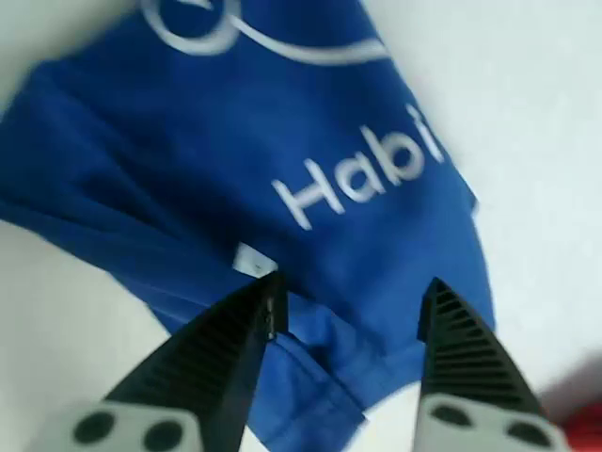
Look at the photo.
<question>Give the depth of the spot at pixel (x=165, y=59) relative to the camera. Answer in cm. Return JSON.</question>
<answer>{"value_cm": 15}</answer>
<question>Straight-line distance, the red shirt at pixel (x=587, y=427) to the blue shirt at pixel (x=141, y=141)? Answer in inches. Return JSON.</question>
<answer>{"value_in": 9}</answer>
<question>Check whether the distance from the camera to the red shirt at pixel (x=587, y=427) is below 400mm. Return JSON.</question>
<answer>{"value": true}</answer>
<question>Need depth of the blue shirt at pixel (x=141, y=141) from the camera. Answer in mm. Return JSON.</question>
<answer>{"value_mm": 154}</answer>
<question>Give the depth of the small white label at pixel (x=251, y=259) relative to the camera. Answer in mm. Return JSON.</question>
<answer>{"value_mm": 167}</answer>
